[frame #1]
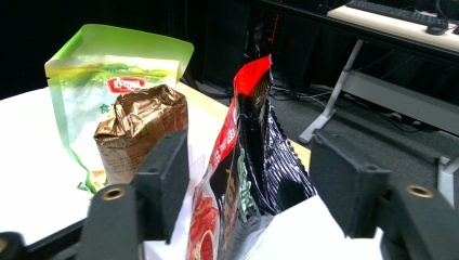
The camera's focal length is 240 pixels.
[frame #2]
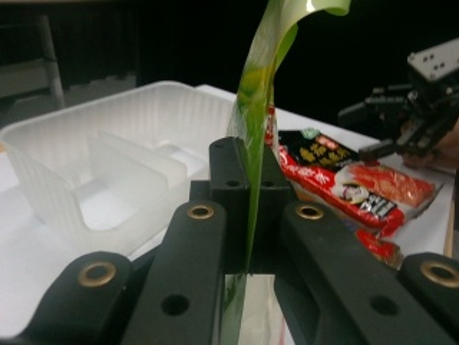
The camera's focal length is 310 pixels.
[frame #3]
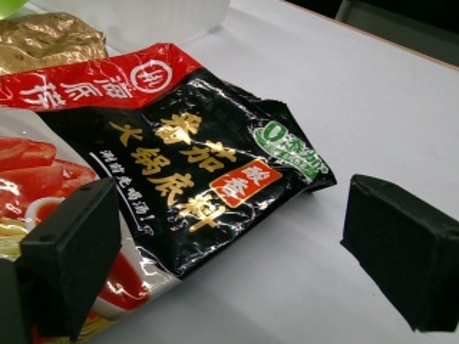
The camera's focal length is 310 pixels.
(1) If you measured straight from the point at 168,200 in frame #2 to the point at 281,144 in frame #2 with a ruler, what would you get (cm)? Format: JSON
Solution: {"estimate_cm": 20.9}
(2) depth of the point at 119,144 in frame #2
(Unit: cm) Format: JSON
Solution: {"estimate_cm": 34.1}
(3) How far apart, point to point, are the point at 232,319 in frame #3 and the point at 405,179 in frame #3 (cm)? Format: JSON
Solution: {"estimate_cm": 15.1}
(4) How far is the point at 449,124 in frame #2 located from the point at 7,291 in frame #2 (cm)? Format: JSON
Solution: {"estimate_cm": 49.0}
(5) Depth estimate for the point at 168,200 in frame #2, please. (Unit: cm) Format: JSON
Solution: {"estimate_cm": 29.8}
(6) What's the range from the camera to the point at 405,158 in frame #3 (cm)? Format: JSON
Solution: {"estimate_cm": 22.8}
